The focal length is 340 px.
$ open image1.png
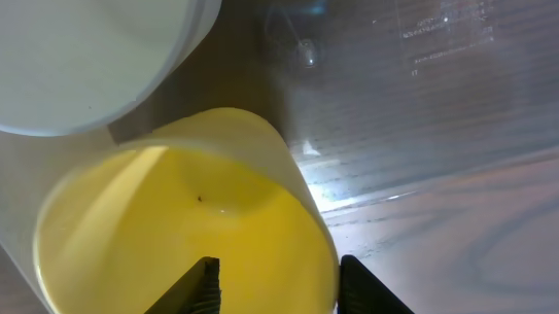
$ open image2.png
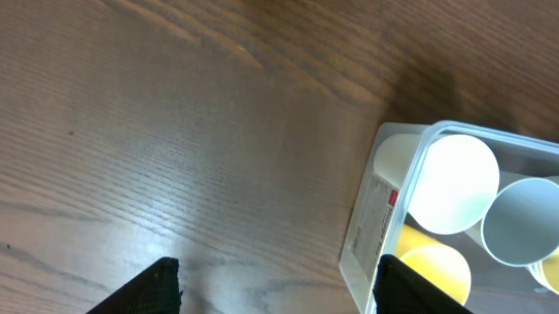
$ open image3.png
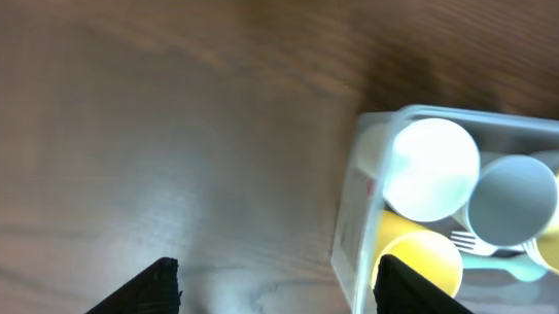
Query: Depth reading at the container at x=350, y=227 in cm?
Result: 29.5
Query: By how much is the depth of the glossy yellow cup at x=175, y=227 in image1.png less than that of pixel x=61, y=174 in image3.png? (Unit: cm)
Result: 14.9
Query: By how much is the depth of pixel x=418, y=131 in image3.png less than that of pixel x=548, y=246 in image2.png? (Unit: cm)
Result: 4.3
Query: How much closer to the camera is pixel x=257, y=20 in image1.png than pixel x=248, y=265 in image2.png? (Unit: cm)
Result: 19.7
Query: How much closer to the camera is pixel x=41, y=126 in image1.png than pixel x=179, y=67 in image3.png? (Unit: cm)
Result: 21.9
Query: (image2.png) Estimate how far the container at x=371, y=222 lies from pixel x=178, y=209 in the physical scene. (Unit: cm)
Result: 17.8
